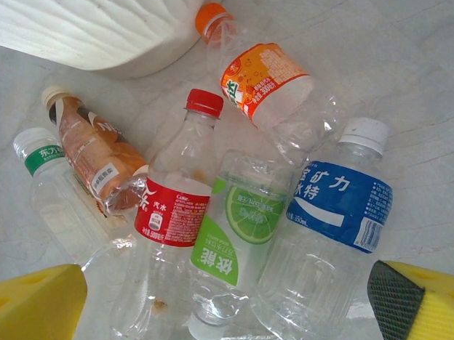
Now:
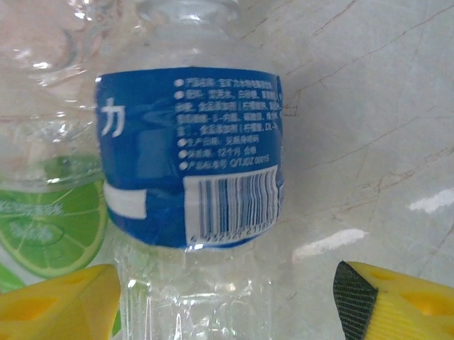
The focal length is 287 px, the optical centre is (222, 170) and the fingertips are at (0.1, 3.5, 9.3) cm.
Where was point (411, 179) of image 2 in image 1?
[438, 252]
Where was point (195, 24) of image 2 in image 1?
[359, 156]
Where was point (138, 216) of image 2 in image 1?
[336, 224]
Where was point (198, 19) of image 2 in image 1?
[361, 155]
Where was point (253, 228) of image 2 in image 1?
[373, 248]
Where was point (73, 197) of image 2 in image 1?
[278, 206]
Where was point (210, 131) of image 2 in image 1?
[378, 204]
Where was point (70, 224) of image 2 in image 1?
[271, 218]
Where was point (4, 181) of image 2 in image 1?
[248, 187]
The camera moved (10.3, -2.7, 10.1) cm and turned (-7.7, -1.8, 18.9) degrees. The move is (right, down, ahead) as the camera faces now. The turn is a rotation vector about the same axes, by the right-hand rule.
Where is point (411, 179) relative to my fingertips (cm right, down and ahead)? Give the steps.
In image 1: (438, 252)
Lens distortion: small
Corrected for the turn = (438, 252) rotated by (7.7, 1.8, -18.9) degrees = (459, 138)
Parallax in x = 459 - 411 = 48 px
Pixels from centre = 459 - 222 = 237 px
Depth = (focal length * move right - pixels from centre * move ahead) / parallax = (287 * 10.3 - 237 * 10.1) / 48 = (2956.1 - 2393.7) / 48 = 562.4 / 48 = 11.7 cm
Right of the camera ~ 7.9 cm
Down from the camera ~ 0.4 cm
Offset = (right, down, depth) - fingertips = (7.9, 0.4, 11.7) - (0.1, 3.5, 9.3) = (7.8, -3.1, 2.4) cm
Between the fingers? no
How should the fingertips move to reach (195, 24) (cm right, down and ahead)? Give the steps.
In image 1: (359, 156)
Lens distortion: small
Corrected for the turn = (359, 156) rotated by (7.7, 1.8, -18.9) degrees = (355, 70)
Parallax in x = 355 - 195 = 160 px
Pixels from centre = 355 - 222 = 133 px
Depth = (focal length * move right - pixels from centre * move ahead) / parallax = (287 * 10.3 - 133 * 10.1) / 160 = (2956.1 - 1343.3) / 160 = 1612.8 / 160 = 10.1 cm
Right of the camera = (x - centre x) * depth / focal length = (195 - 222) * 10.1 / 287 = -1.0 cm
Down from the camera = (y - centre y) * depth / focal length = (24 - 170) * 10.1 / 287 = -5.1 cm
Offset = (right, down, depth) - fingertips = (-1.0, -5.1, 10.1) - (0.1, 3.5, 9.3) = (-1.1, -8.6, 0.8) cm
Between the fingers? no
